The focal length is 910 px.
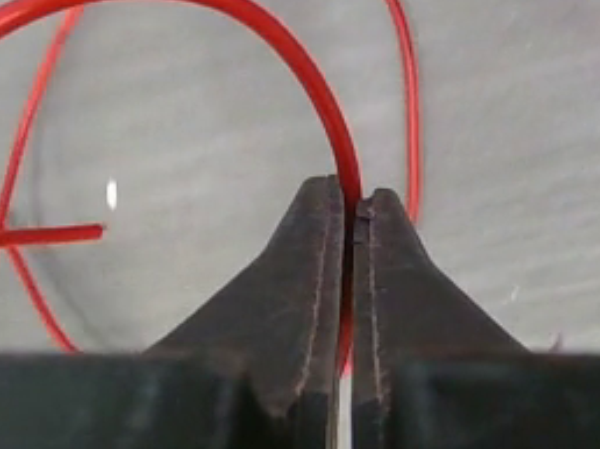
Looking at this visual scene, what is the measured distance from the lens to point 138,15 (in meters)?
0.288

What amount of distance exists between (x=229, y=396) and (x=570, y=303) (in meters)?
0.256

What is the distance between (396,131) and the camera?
279mm

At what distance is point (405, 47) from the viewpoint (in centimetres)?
27.2

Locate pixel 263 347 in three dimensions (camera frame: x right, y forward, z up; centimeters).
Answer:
(-0.3, 8.5, -1.1)

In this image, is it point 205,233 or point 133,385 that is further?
point 205,233

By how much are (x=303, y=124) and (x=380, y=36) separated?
0.121 feet

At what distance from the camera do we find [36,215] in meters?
0.314

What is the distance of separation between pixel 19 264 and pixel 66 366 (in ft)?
0.970

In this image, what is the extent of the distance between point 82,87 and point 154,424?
0.276 m

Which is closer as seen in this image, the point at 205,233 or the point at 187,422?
the point at 187,422

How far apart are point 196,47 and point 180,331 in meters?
0.206

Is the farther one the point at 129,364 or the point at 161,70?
the point at 161,70

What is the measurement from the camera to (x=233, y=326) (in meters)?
0.090

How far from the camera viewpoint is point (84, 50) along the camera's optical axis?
295 millimetres

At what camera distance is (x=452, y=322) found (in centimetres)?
9.1

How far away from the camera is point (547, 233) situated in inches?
10.92

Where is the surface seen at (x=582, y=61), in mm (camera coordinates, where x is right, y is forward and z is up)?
(84, 261, 48)

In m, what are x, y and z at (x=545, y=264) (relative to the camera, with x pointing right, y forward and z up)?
(0.076, 0.280, -0.012)

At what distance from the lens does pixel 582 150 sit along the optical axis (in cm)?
26.8

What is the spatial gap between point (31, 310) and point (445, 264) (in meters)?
0.142
